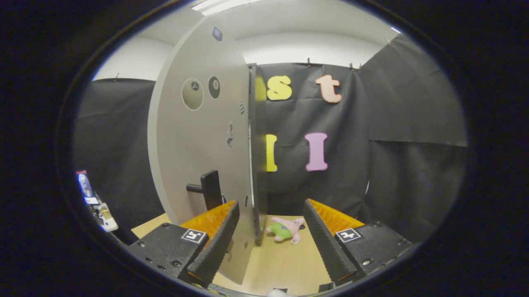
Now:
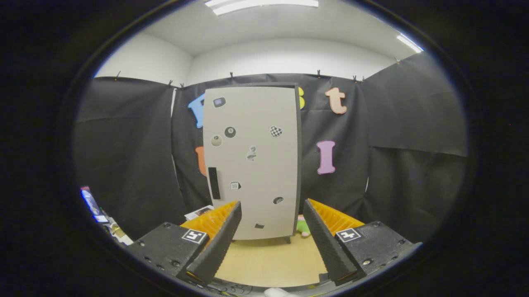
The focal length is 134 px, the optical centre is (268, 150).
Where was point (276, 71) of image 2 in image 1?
[265, 62]
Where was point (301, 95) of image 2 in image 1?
[288, 84]
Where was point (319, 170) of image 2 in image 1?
[307, 167]
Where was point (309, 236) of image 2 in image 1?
[285, 241]
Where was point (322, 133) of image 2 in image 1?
[312, 124]
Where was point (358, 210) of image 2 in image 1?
[357, 215]
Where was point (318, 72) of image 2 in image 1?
[308, 60]
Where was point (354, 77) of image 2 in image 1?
[351, 65]
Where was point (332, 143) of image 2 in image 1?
[323, 136]
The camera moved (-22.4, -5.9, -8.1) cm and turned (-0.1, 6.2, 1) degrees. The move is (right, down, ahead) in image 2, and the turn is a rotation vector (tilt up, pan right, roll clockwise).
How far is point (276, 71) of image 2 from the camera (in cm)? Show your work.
Match in image 1: (265, 62)
Lens distortion: too large to triangulate
Depth by eye ≈ 103.2 cm
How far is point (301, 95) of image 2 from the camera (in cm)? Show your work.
Match in image 1: (288, 84)
Lens distortion: too large to triangulate
Depth by eye ≈ 100.2 cm
